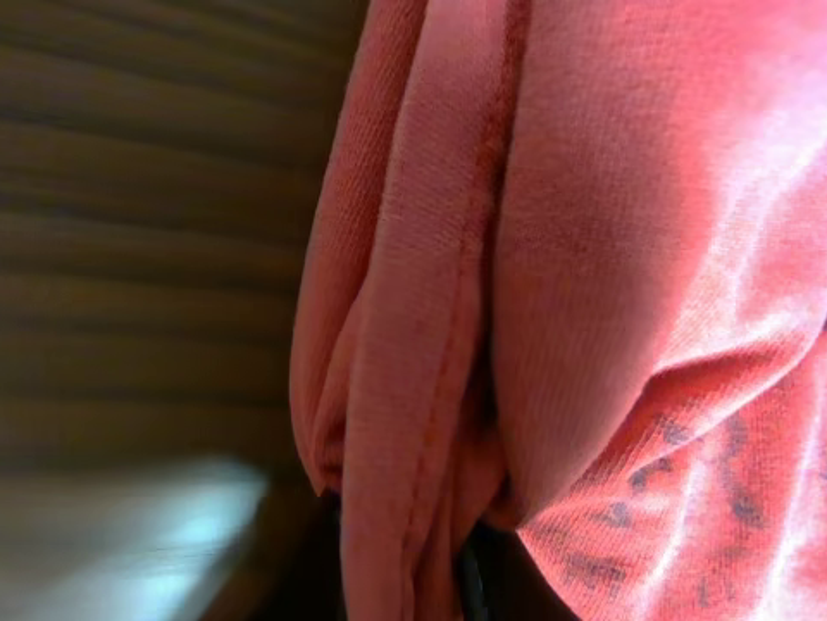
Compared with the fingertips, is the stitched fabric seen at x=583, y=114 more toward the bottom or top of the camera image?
top

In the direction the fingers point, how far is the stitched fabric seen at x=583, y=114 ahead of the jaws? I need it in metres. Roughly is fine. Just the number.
0.03

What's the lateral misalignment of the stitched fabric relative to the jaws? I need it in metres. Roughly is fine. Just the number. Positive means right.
0.03

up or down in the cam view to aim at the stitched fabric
up

